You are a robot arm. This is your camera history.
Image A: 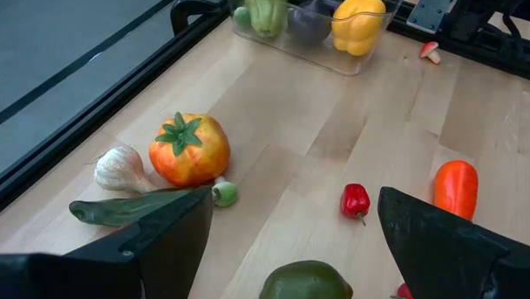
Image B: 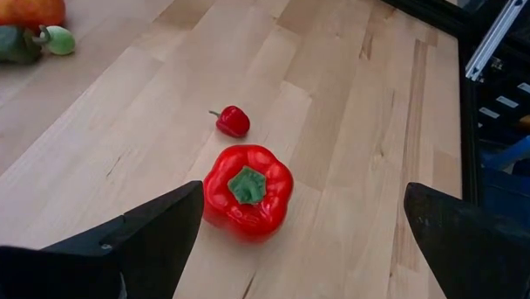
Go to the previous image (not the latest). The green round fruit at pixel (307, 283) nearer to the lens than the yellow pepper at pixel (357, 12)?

Yes

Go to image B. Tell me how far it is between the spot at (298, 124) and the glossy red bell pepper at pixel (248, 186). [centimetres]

I get 15.8 cm.

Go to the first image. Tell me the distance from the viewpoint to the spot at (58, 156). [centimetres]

Estimated at 32.8 cm.

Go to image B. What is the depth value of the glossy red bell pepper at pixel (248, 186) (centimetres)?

Around 21.5 cm.

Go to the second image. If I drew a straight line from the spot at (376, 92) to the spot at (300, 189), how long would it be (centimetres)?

Estimated: 20.9 cm.

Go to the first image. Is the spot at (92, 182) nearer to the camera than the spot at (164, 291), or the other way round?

The spot at (164, 291) sits closer.

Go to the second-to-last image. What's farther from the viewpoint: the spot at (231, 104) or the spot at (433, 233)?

The spot at (231, 104) is farther.

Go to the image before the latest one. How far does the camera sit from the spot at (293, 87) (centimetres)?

40.5 cm or so.

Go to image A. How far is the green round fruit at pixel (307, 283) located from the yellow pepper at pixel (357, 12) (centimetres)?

Somewhere around 36.1 cm.

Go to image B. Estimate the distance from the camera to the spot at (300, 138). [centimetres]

I'd estimate 34.2 cm.

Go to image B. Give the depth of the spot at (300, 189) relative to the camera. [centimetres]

The spot at (300, 189) sits about 31.0 cm away.

